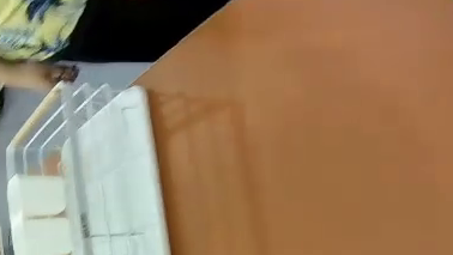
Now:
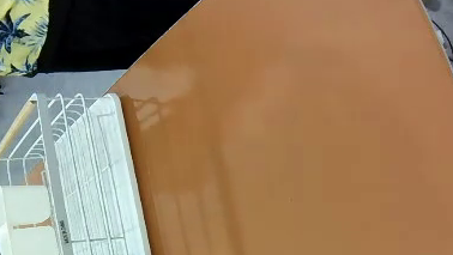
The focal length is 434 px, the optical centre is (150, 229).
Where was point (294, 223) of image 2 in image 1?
[322, 227]
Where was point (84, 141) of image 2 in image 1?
[107, 134]
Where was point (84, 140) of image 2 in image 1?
[107, 132]
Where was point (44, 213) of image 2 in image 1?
[60, 205]
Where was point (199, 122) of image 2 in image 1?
[227, 120]
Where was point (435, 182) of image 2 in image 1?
out of view
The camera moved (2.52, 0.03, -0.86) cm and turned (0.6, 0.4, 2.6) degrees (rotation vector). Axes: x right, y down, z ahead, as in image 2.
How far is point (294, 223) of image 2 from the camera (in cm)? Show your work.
Same point in image 1: (322, 227)
Lens distortion: too large to triangulate
Depth: about 43.0 cm
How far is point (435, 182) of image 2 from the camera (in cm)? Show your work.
Same point in image 1: out of view, so can't triangulate
Depth: about 29.8 cm
